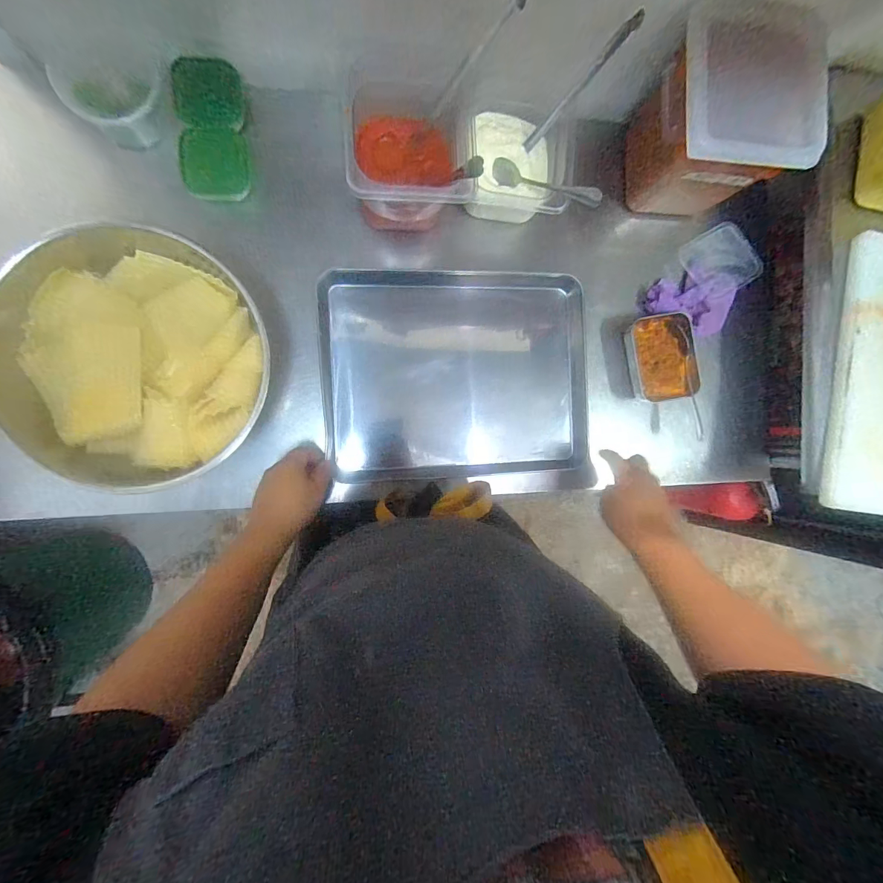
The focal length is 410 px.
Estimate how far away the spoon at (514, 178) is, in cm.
57.6
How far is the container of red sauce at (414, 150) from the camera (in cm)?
56.1
